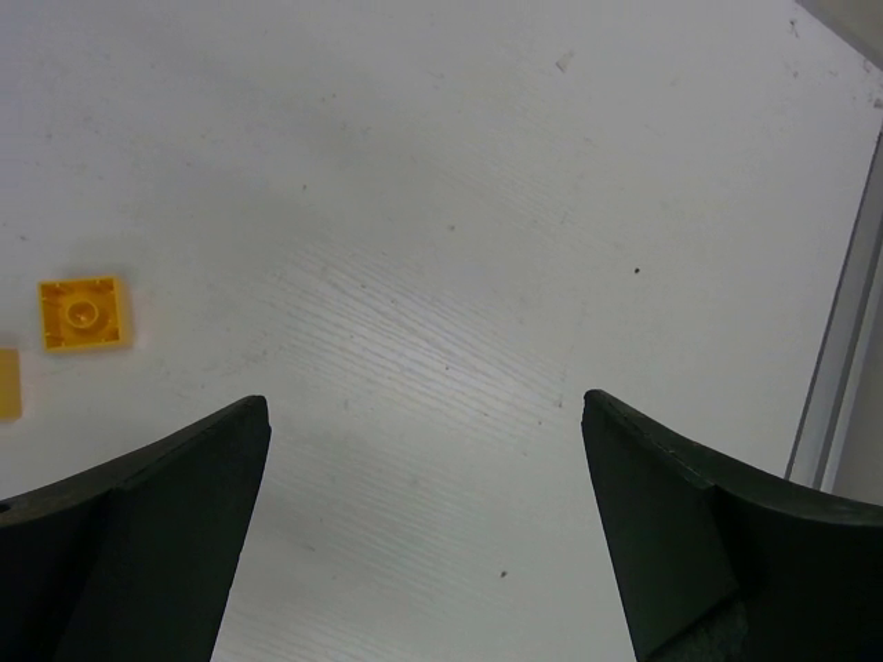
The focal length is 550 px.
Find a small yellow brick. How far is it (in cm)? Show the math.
Location: (10, 375)
Edges: (11, 349), (11, 419)
Span in pixels = 419 - 349 = 70 px
Actual span ≈ 3.2 cm
Depth = focal length × actual span / span in pixels = 550 × 3.2 / 70 = 25.1 cm
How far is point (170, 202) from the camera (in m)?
0.28
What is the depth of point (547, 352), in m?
0.33
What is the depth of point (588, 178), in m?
0.36
